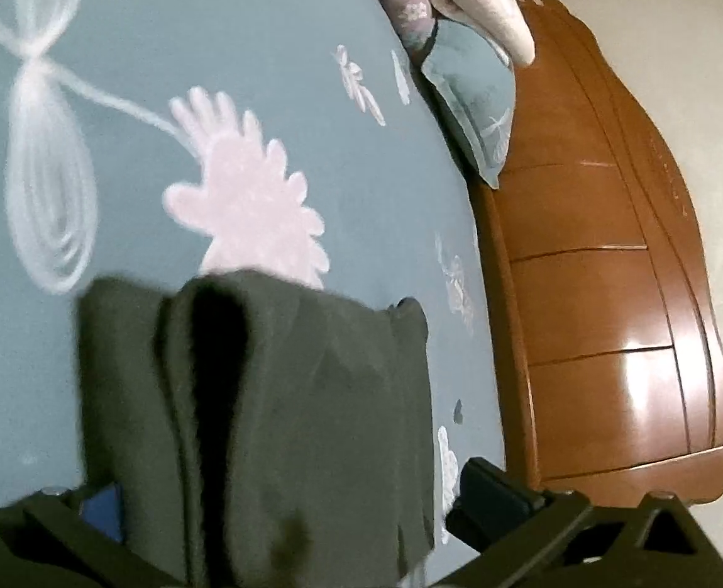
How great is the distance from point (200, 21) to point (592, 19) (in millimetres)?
1858

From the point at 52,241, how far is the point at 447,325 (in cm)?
55.4

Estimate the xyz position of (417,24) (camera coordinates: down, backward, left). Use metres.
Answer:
(-0.561, -0.857, -0.128)

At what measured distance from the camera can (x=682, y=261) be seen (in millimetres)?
1014

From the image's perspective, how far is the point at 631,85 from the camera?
4.283 feet

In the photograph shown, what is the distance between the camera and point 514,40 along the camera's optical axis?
0.949 meters

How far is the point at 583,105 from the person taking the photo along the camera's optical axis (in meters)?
1.225

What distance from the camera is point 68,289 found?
0.393ft

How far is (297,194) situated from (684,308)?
1088 millimetres

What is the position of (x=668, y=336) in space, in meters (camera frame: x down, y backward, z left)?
(0.075, -0.945, -0.737)

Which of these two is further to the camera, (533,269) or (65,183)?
(533,269)

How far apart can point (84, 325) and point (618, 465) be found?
1039 mm

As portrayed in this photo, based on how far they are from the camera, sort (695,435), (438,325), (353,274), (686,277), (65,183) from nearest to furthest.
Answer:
1. (65,183)
2. (353,274)
3. (438,325)
4. (695,435)
5. (686,277)

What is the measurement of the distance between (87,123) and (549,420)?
100.4cm

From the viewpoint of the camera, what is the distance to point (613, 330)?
973mm

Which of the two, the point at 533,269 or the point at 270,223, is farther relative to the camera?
the point at 533,269

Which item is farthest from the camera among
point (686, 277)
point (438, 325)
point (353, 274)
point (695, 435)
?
point (686, 277)

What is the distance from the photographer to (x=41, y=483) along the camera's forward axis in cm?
9.7

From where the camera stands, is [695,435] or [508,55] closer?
[695,435]

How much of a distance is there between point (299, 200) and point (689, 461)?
41.11 inches

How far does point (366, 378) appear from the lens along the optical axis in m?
0.229

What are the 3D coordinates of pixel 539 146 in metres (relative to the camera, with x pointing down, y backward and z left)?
(-0.412, -1.188, -0.491)

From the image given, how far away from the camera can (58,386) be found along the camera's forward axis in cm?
11.0
